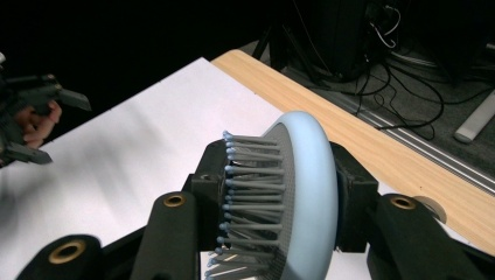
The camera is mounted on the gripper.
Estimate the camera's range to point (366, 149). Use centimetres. 43 centimetres
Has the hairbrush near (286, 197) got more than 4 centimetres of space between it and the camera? Yes
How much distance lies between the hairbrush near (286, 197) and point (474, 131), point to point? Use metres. 1.47 metres
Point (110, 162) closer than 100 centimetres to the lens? Yes
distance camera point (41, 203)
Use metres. 0.43 metres
